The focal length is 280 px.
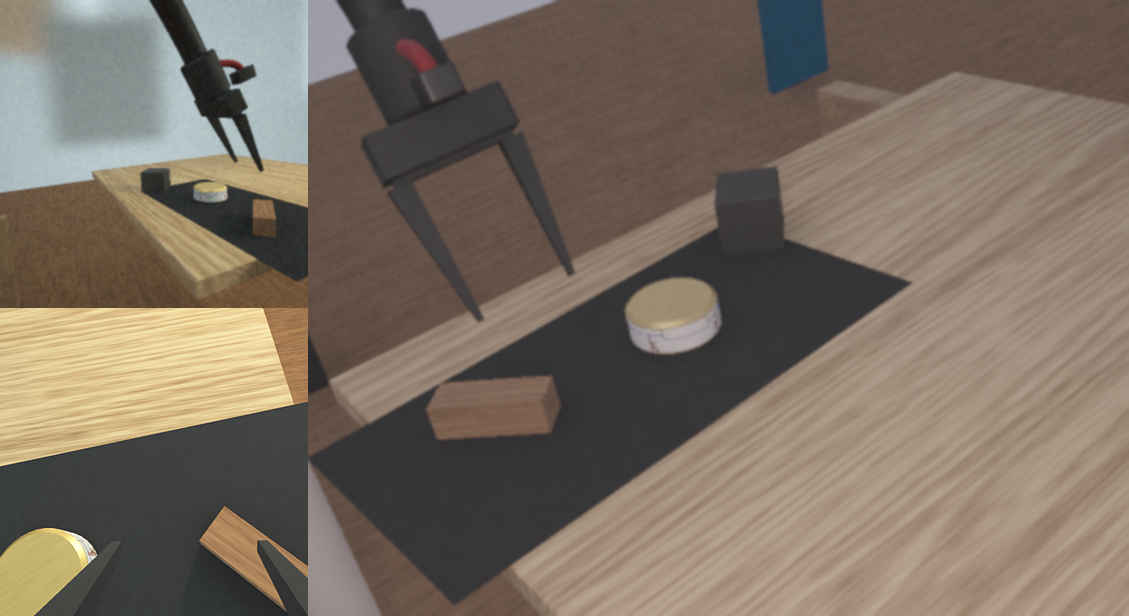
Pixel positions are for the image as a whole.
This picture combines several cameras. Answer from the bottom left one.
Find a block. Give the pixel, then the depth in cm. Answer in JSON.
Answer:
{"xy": [244, 555], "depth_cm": 21.7}

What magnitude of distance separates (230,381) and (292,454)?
0.113 metres

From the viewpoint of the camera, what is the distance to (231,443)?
0.289 meters

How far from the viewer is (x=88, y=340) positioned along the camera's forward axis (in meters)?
0.384

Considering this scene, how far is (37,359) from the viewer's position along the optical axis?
388mm

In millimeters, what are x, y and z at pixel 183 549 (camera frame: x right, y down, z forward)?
(28, 82, 261)

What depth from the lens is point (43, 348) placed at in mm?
394

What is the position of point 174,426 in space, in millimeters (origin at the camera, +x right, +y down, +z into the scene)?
(24, -39, 311)

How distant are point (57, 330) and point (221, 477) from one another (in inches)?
11.92

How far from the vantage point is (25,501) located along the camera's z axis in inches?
12.33

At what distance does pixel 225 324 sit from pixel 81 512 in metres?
0.289

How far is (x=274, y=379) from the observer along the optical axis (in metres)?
0.308

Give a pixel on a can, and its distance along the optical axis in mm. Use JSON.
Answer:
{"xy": [36, 570], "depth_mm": 247}

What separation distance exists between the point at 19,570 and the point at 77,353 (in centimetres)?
26.5

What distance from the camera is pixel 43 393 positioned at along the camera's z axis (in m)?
0.365

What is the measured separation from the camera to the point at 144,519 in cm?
27.9
